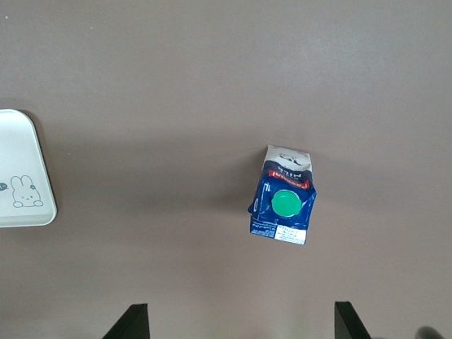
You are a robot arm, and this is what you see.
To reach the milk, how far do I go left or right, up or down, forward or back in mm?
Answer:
right 37 / up 21 / forward 219
